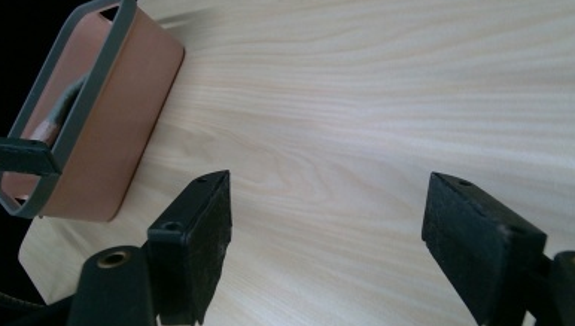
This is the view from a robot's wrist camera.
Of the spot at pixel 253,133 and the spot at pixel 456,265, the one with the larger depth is the spot at pixel 253,133.
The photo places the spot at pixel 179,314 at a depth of 7.0 cm.
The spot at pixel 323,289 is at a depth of 20.7 cm.
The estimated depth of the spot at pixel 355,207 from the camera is 21.3 cm.
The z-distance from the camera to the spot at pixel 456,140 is 18.9 cm.
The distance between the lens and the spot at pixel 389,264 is 18.8 cm.
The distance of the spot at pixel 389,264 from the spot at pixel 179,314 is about 14.7 cm.
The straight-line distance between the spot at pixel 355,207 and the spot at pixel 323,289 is 5.7 cm.
